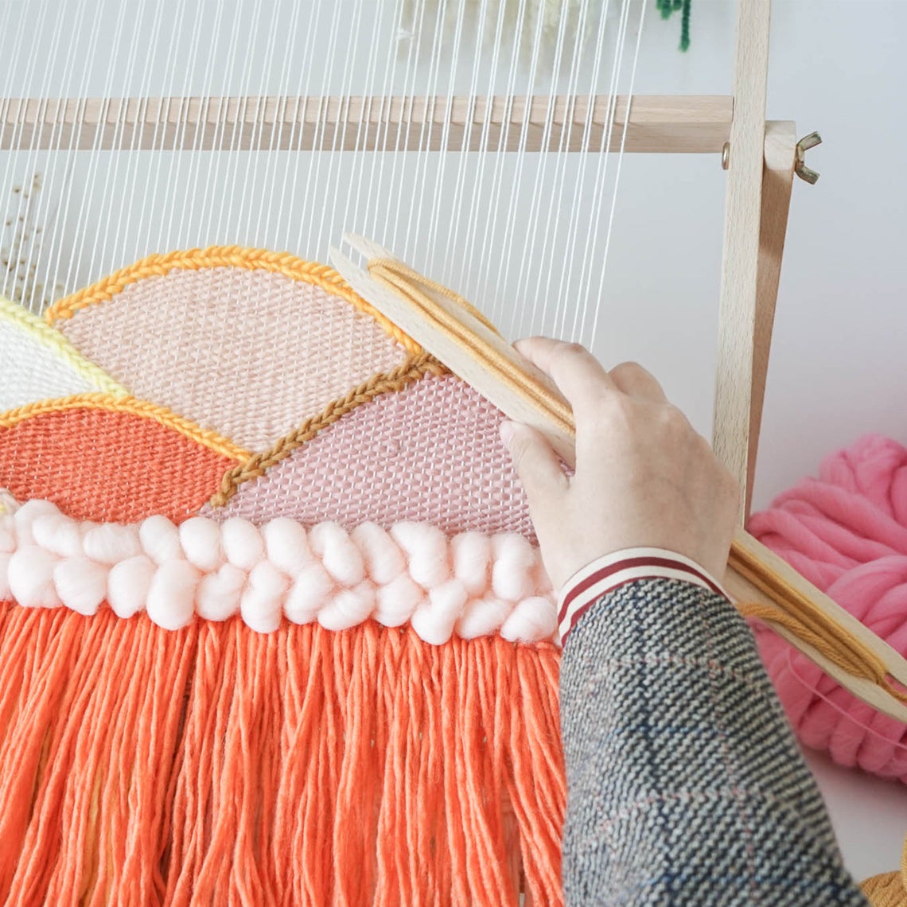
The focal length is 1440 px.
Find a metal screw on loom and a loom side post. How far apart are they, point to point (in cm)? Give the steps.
Metal screw on loom: at (797, 159), depth ≈ 83.7 cm
Loom side post: at (768, 273), depth ≈ 92.3 cm
Gap across the image ≈ 5.6 cm
Depth gap = 92.3 - 83.7 = 8.6 cm
Distance = √(gap across the image² + depth gap²) = √(5.6² + 8.6²) = 10.3 cm
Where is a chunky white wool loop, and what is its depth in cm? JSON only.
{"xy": [264, 597], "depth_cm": 78.6}
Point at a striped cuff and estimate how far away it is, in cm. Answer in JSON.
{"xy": [623, 575], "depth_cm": 69.4}
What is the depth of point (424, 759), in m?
0.768
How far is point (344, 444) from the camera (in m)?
0.822
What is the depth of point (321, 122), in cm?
88.9
